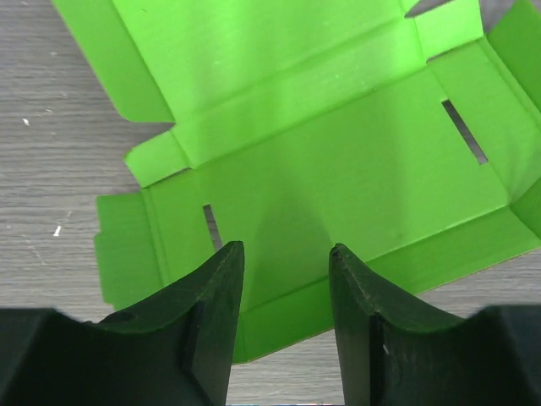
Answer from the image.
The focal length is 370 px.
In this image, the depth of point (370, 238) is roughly 15 centimeters.
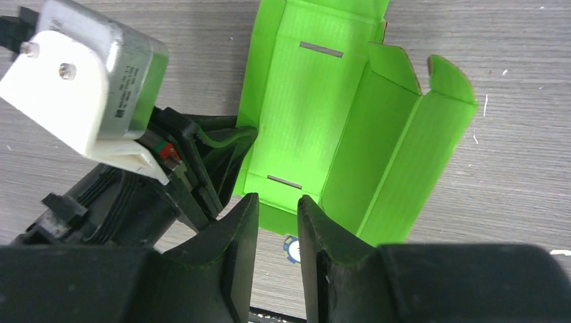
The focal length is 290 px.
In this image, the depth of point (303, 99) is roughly 25 centimeters.
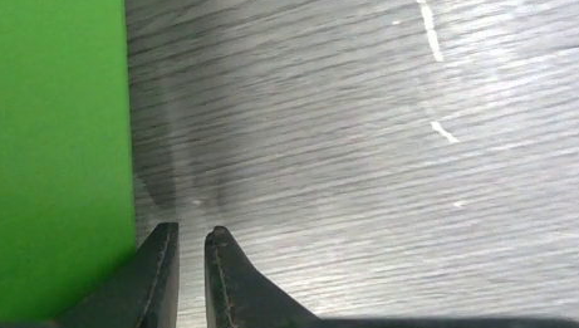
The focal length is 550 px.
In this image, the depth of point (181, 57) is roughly 13 centimeters.
